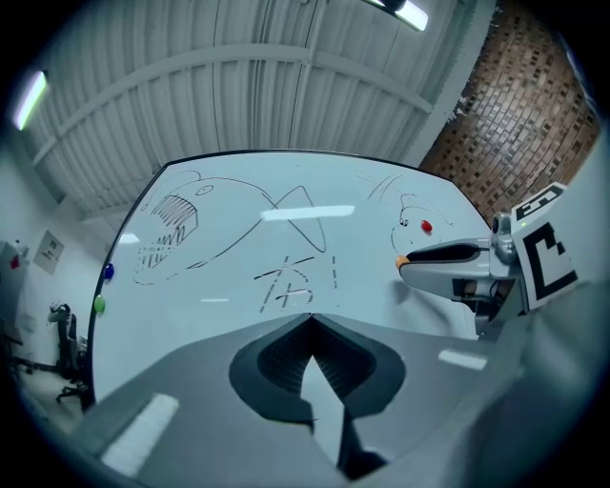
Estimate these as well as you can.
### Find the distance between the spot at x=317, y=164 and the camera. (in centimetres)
34.1 cm

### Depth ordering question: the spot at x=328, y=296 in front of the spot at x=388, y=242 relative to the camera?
Yep

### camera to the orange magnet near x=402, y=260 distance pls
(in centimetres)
17.1 cm

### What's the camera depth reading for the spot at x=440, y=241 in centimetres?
24.8 cm

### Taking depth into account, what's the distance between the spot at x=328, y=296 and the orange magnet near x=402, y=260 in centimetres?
10.9 cm

